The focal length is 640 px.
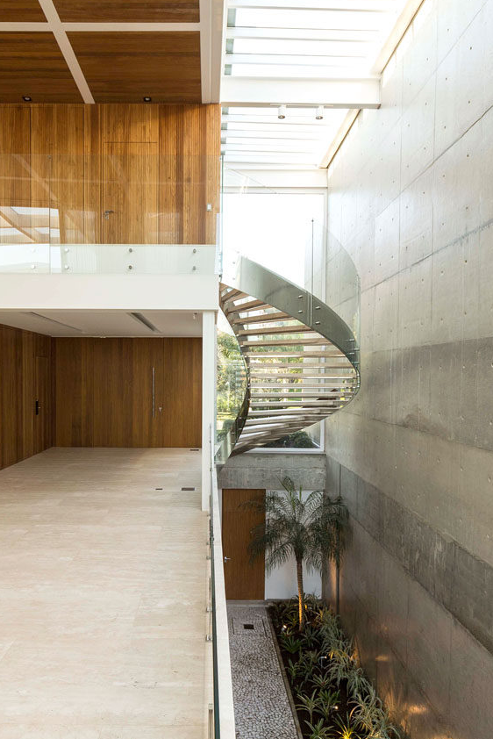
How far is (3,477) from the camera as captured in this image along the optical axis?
909cm

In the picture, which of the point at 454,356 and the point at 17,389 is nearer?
the point at 454,356

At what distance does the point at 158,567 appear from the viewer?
505cm

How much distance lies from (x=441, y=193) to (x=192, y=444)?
25.7 ft

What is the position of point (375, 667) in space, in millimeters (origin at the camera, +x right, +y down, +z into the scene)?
(1667, 3855, 8273)

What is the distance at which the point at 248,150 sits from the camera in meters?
11.6

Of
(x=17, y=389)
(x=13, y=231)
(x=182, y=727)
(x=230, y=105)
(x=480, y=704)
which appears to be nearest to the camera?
(x=182, y=727)

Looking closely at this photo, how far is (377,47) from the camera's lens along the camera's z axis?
27.4ft

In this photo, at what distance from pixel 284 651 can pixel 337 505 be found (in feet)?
8.30

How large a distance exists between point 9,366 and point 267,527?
5.32m

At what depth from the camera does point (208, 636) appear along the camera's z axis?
361 centimetres

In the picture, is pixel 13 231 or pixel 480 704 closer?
pixel 480 704

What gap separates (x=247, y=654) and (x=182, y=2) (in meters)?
9.01

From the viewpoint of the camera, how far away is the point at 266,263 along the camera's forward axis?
296 inches

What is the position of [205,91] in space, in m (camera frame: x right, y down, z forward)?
(-0.50, -3.32, 7.81)

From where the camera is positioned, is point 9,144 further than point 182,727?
Yes

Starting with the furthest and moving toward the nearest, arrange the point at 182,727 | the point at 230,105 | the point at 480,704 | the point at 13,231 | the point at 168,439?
the point at 168,439 → the point at 230,105 → the point at 13,231 → the point at 480,704 → the point at 182,727

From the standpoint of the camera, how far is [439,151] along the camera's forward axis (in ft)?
21.0

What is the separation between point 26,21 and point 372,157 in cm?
483

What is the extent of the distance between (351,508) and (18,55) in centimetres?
758

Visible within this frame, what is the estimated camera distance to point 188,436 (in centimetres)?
1275

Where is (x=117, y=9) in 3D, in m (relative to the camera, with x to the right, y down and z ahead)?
(-1.19, -3.29, 5.94)

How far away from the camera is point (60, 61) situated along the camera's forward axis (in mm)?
6952
